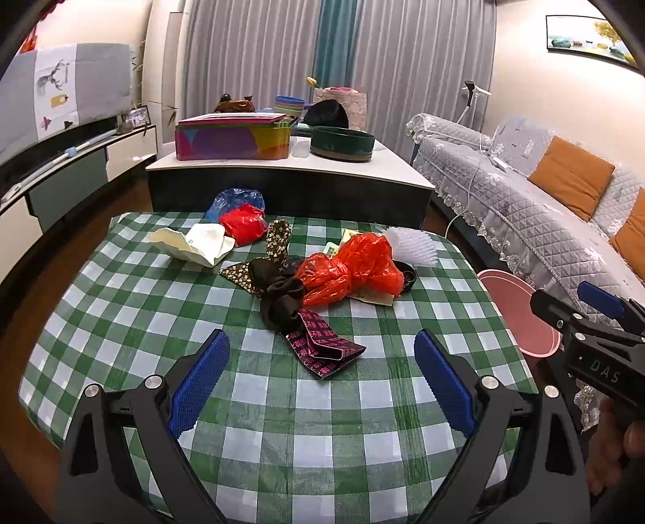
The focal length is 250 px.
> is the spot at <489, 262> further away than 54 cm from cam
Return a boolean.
true
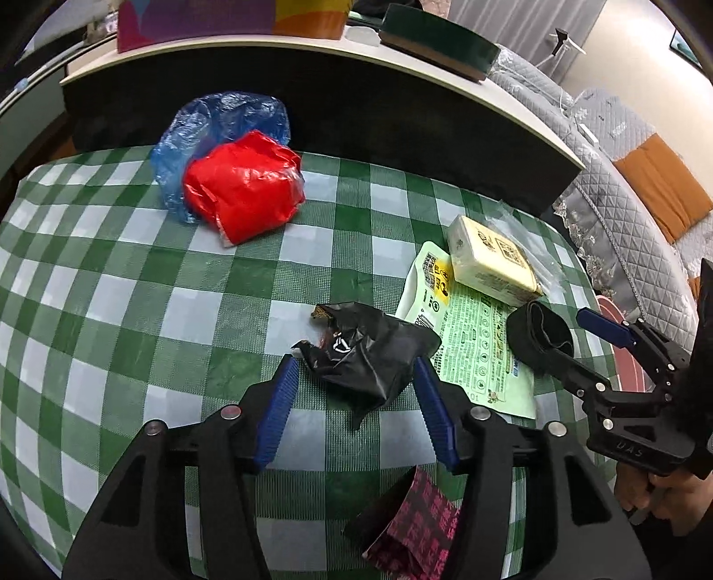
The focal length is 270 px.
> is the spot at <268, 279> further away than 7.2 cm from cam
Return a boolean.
true
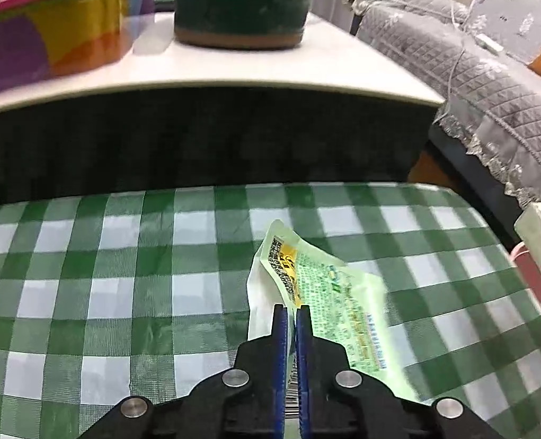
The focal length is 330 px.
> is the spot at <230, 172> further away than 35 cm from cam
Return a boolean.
false
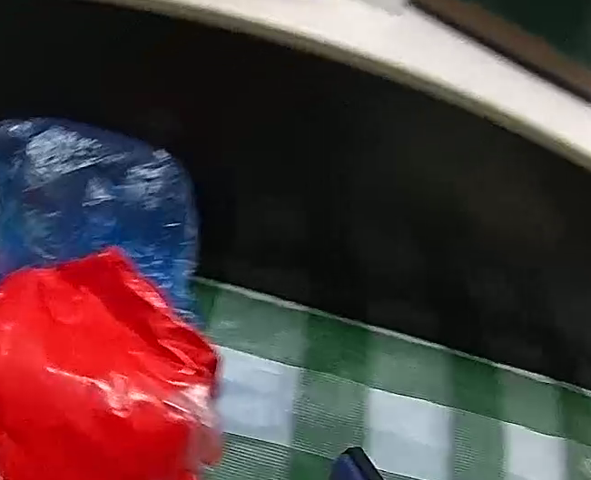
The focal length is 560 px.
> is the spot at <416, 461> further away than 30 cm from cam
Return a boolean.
false
